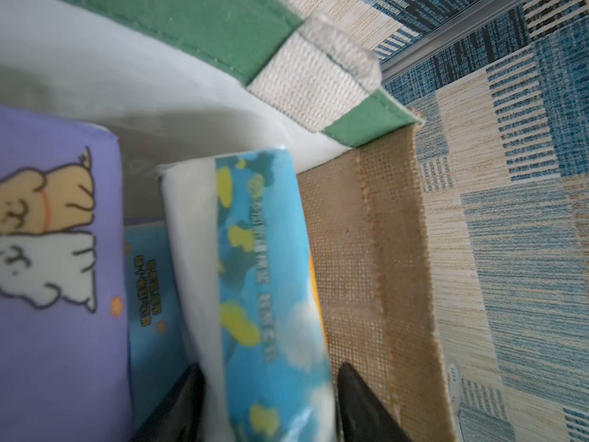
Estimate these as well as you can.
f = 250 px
To aim straight at the lilac pack at (28, 249), how far up or down in the end effector's frame should the gripper travel, in inches? Reply in plain English.
Answer:
Moving 2.1 inches up aligns it.
how much do we shift the wrist sideways to center the fingers on the lilac pack at (28, 249)
I need it in inches. Reply in plain English.
Answer:
Maybe 2.3 inches left.
How far away is the blue pack at (268, 287) from the hand's fingertips, in inches? Reply in plain English.
Answer:
About 1.4 inches from the blue pack at (268, 287).
